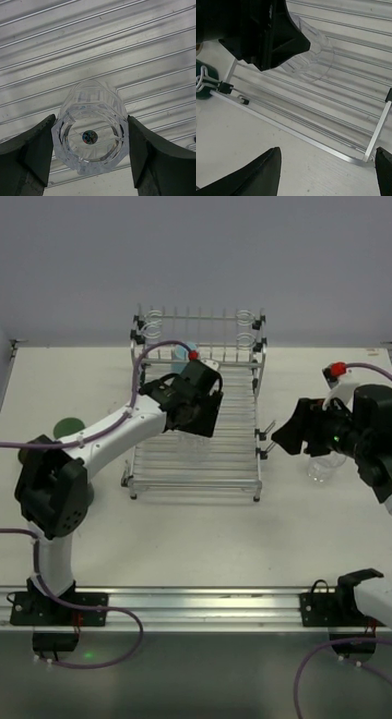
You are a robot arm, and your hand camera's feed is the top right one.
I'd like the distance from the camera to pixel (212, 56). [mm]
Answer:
620
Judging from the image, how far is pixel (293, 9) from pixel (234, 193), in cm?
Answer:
48.3
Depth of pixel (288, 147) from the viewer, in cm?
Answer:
45.6
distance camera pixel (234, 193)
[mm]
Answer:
78
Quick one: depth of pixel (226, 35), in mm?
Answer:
253
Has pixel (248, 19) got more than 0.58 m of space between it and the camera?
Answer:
Nope.
